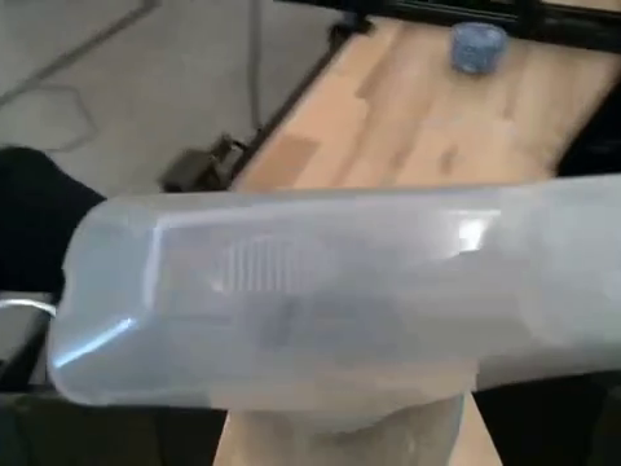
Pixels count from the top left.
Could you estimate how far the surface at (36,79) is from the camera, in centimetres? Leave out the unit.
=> 215.8
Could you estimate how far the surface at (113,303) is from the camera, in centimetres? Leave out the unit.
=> 5.6
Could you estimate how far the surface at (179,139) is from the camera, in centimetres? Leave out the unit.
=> 180.8
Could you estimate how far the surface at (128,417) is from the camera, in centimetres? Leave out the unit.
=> 4.8
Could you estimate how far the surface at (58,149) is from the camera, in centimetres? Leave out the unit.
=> 181.9
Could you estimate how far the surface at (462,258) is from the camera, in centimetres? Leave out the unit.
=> 5.7
